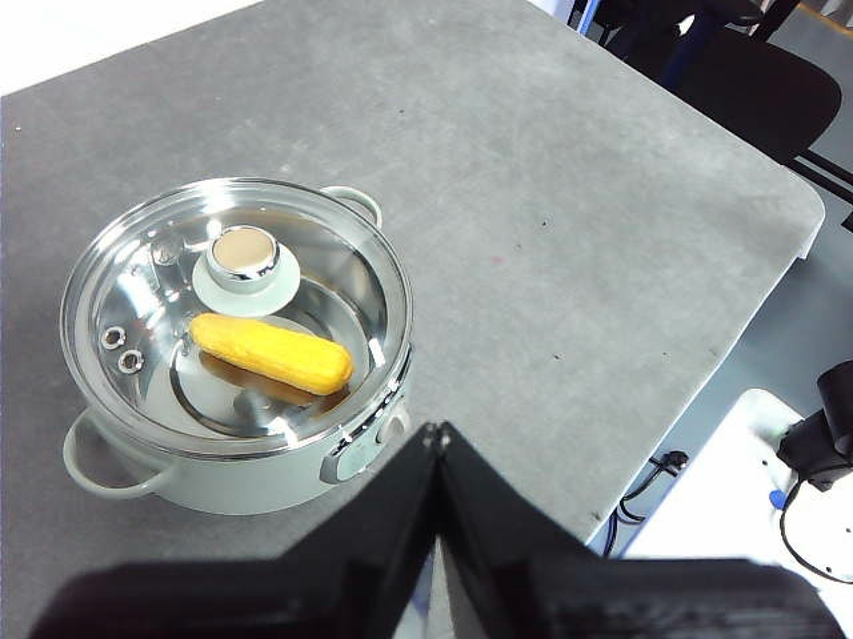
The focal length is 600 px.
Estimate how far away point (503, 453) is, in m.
0.556
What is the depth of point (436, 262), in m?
0.667
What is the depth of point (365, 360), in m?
0.523
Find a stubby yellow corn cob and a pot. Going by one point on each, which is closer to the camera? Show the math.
Stubby yellow corn cob: pixel (315, 365), depth ≈ 47.4 cm
Pot: pixel (271, 446), depth ≈ 38.7 cm
Comparison: 38.7 < 47.4
Answer: pot
